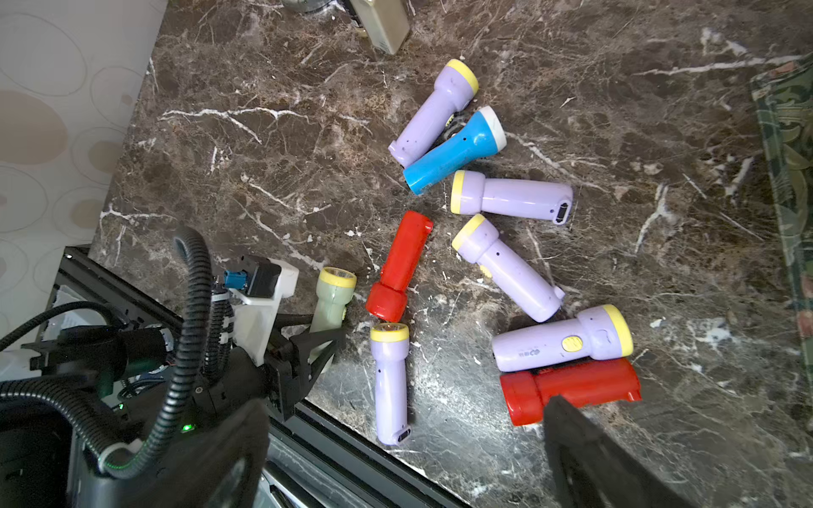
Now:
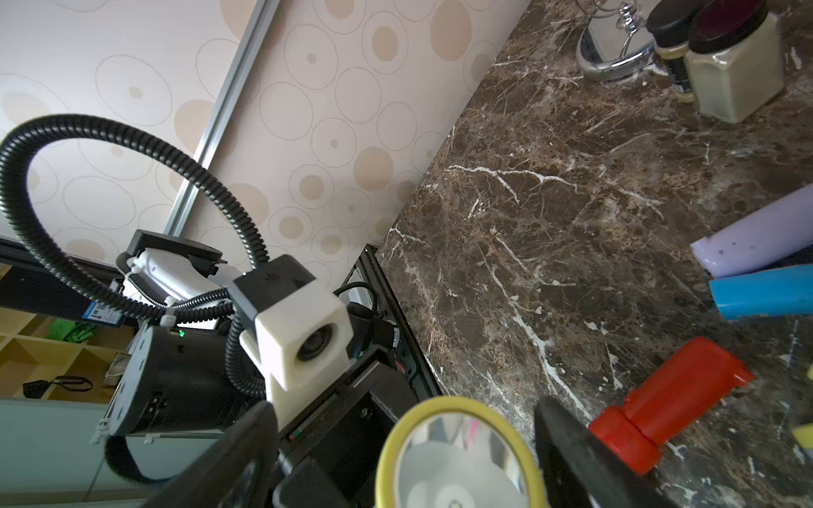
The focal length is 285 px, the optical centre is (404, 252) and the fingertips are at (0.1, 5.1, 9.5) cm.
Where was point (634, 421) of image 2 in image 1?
[388, 284]
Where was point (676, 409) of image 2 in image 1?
[407, 264]
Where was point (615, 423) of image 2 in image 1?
[379, 292]
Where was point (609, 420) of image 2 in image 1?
[376, 293]
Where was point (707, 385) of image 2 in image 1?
[416, 240]
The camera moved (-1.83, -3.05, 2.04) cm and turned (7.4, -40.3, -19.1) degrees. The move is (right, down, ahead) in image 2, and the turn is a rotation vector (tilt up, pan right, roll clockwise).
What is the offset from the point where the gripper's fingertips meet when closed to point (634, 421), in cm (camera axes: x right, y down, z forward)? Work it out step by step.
In image 1: (388, 284)
Lens distortion: small, but non-square pixels can throw off triangulation
Depth by eye ≈ 24.1 cm
Right of the camera ≈ 19.5 cm
Down from the camera ≈ 13.4 cm
From the fingertips = (right, down, depth) - fingertips = (19.5, 13.4, 24.1) - (0.1, 5.1, 9.5) = (19.4, 8.3, 14.6) cm
Is that point where the fingertips would close? no
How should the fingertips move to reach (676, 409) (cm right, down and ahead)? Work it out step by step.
In image 1: (407, 264)
Lens distortion: small, but non-square pixels can throw off triangulation
Depth by eye ≈ 22.6 cm
Right of the camera ≈ 21.7 cm
Down from the camera ≈ 11.7 cm
From the fingertips = (right, down, depth) - fingertips = (21.7, 11.7, 22.6) - (0.1, 5.1, 9.5) = (21.6, 6.6, 13.1) cm
Is that point where the fingertips would close? no
